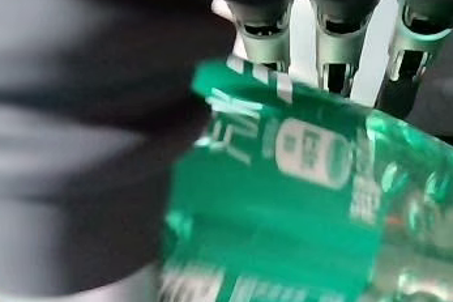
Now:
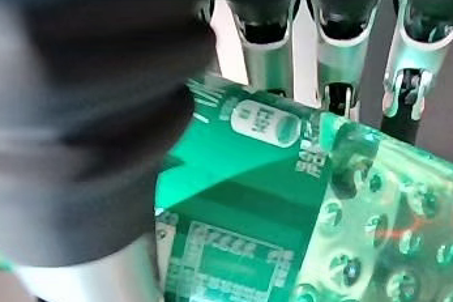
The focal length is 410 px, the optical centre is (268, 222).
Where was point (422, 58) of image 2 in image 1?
moved
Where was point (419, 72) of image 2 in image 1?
moved
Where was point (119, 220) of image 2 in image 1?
on the gripper
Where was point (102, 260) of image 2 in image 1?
on the gripper
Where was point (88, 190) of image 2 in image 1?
on the gripper
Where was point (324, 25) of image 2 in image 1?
on the gripper
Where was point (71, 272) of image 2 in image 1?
on the gripper
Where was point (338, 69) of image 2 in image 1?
moved
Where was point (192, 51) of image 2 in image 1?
on the gripper
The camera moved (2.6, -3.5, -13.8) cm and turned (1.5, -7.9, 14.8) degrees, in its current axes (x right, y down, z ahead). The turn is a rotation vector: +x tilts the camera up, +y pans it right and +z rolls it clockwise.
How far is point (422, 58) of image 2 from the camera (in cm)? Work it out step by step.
Match in image 1: it moved, so can't triangulate
Estimated depth ≈ 13.6 cm
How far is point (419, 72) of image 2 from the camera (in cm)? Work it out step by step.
Match in image 1: it moved, so can't triangulate
Estimated depth ≈ 13.9 cm
